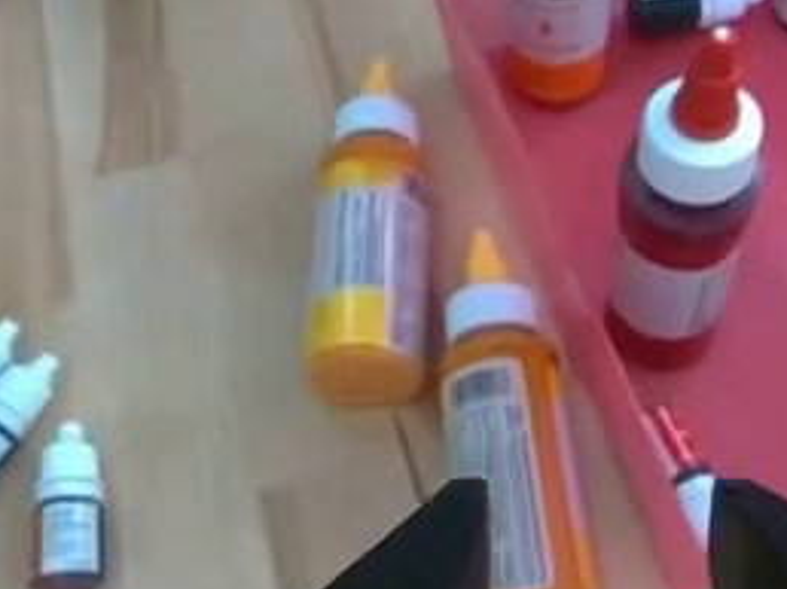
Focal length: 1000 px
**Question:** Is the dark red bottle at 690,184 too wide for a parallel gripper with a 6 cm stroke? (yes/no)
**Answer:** No.

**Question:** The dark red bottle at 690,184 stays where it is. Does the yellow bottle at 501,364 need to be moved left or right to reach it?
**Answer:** Right.

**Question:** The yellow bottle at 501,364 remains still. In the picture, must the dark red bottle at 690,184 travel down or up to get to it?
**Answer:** Down.

